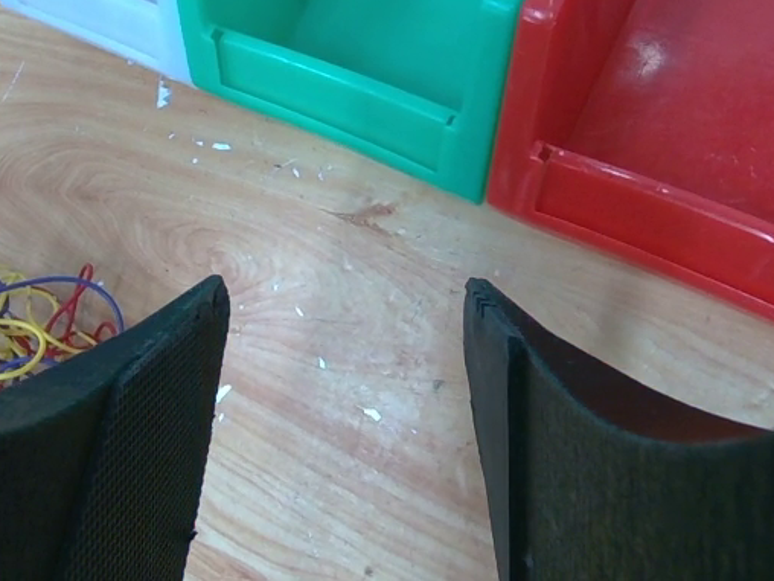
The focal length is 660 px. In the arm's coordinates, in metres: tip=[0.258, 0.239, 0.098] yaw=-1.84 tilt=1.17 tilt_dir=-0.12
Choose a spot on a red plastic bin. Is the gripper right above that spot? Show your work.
Red plastic bin: pixel (762, 131)
Spot straight below the gripper: (439, 331)
Gap right in the picture ≈ 0.107 m
Gap up in the picture ≈ 0.059 m
Picture right, in the arm's axes = (cos(yaw), sin(yaw)) = (cos(-1.84), sin(-1.84)) = (-0.266, -0.964)
Picture up, in the arm's axes = (-sin(yaw), cos(yaw)) = (0.964, -0.266)
Move = gap right × picture right + gap up × picture up = 0.107 × (-0.266, -0.964) + 0.059 × (0.964, -0.266) = (0.028, -0.119) m
New position = tip + move = (0.258, 0.239) + (0.028, -0.119) = (0.286, 0.120) m
Length of the move = √(0.028² + (-0.119)²) = 0.122 m
Lined up (within 0.02 m)? 0.122 ≥ 0.02, so no
